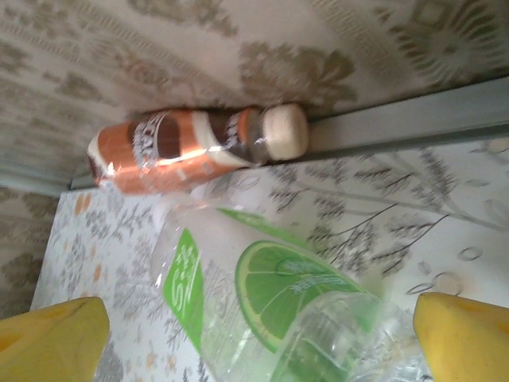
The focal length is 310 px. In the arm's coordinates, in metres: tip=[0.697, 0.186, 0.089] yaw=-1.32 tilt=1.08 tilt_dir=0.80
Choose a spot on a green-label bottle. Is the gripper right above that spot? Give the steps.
Green-label bottle: pixel (286, 302)
Where the gripper would land: (270, 309)
Error right in the image ≈ 0.004 m
Error up in the image ≈ 0.002 m
Image right, in the arm's axes = (cos(yaw), sin(yaw)) = (cos(-1.32), sin(-1.32)) = (0.248, -0.969)
Image up, in the arm's axes = (-sin(yaw), cos(yaw)) = (0.969, 0.248)
Move = error right × image right + error up × image up = 0.004 × (0.248, -0.969) + 0.002 × (0.969, 0.248) = (0.003, -0.003) m
Target = tip + move = (0.697, 0.186) + (0.003, -0.003) = (0.700, 0.183) m
Length of the move = √(0.003² + (-0.003)²) = 0.004 m
Lined up (within 0.02 m)? 0.004 < 0.02, so yes
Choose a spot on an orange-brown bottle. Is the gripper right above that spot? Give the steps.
Orange-brown bottle: pixel (176, 152)
Where the gripper would land: (270, 309)
Error right in the image ≈ -0.089 m
Error up in the image ≈ 0.100 m
Image right, in the arm's axes = (cos(yaw), sin(yaw)) = (cos(-1.32), sin(-1.32)) = (0.248, -0.969)
Image up, in the arm's axes = (-sin(yaw), cos(yaw)) = (0.969, 0.248)
Move = error right × image right + error up × image up = -0.089 × (0.248, -0.969) + 0.100 × (0.969, 0.248) = (0.075, 0.111) m
Target = tip + move = (0.697, 0.186) + (0.075, 0.111) = (0.772, 0.297) m
Length of the move = √(0.075² + 0.111²) = 0.134 m
Lined up (within 0.02 m)? 0.134 ≥ 0.02, so no
